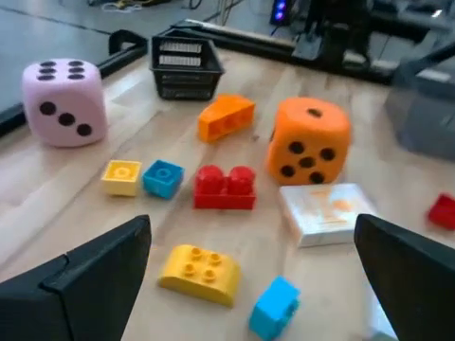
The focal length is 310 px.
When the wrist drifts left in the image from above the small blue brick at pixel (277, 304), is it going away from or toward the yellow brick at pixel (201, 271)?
Toward
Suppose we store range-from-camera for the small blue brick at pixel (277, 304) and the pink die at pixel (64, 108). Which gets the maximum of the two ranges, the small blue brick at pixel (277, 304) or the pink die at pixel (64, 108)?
The pink die
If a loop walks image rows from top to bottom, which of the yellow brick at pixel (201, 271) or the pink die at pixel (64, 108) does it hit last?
The yellow brick
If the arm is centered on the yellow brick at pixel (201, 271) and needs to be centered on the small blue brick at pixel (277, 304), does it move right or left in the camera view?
Right
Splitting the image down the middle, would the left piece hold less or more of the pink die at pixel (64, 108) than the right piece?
More
